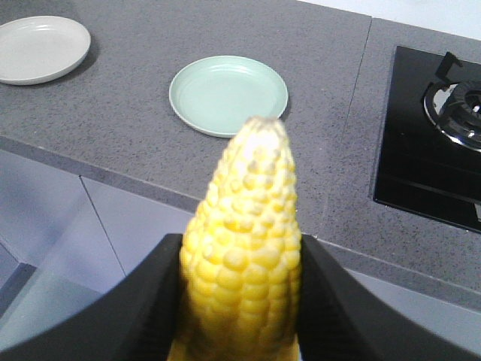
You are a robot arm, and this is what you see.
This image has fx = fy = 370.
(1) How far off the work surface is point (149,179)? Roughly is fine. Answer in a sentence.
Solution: It's 0 centimetres up.
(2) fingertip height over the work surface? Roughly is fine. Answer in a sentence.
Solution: The drop is 32 centimetres.
